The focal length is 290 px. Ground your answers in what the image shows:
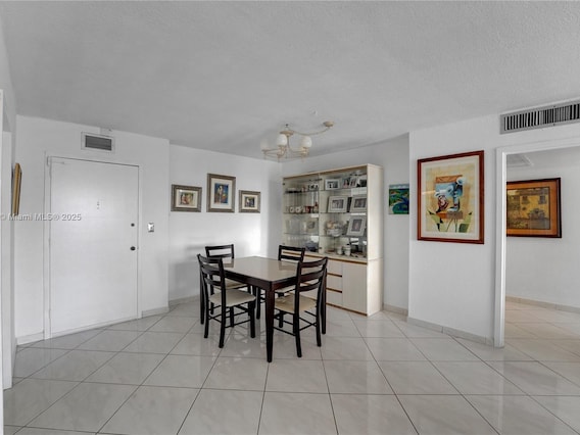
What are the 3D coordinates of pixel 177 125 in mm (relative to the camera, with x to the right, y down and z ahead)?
(-1360, -1111, 3371)

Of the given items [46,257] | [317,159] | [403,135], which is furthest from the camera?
[317,159]

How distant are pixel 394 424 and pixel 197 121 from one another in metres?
3.31

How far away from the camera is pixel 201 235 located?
4.61 meters

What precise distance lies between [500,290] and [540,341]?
0.88 meters

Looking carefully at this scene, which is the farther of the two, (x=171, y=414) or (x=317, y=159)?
(x=317, y=159)

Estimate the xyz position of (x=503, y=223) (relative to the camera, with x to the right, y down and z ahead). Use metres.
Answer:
(2.20, 0.06, 3.06)

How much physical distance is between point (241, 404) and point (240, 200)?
3.48 meters

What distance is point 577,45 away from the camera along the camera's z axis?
1.91 m

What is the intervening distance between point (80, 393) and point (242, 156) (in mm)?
3920

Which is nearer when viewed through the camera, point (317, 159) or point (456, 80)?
point (456, 80)

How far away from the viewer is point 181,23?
63.2 inches

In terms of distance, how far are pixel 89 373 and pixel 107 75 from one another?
252 centimetres

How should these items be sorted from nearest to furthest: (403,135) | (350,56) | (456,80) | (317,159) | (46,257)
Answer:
(350,56) → (456,80) → (46,257) → (403,135) → (317,159)

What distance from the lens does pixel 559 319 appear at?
13.3ft

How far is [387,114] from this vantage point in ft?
10.2

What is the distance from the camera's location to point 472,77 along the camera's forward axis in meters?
2.31

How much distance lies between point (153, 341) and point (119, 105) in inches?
98.7

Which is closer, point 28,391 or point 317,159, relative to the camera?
point 28,391

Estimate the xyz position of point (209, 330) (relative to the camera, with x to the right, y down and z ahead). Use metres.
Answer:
(-0.98, 1.36, 3.42)

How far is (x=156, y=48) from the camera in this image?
5.98ft

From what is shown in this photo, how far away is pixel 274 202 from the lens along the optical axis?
18.5 ft

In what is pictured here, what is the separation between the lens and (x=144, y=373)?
8.09 feet
